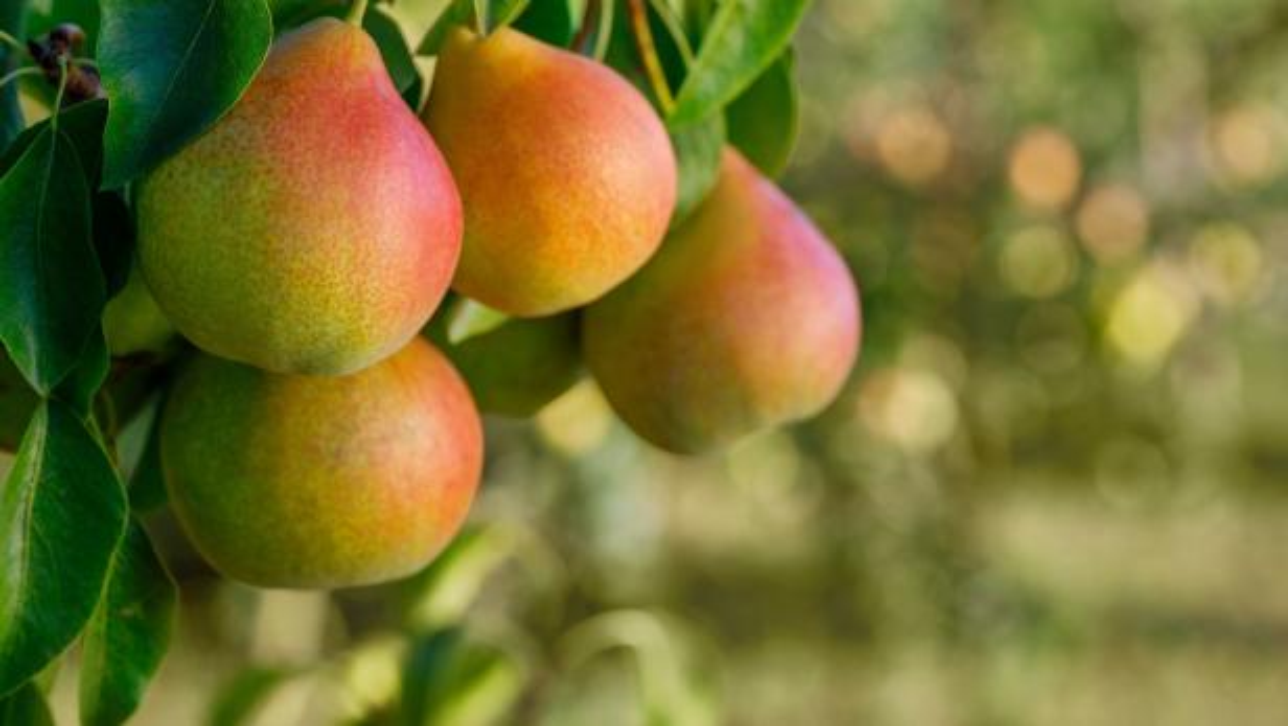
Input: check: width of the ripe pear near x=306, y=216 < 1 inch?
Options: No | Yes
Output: No
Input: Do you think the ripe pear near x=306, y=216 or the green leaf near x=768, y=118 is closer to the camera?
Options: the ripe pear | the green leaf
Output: the ripe pear
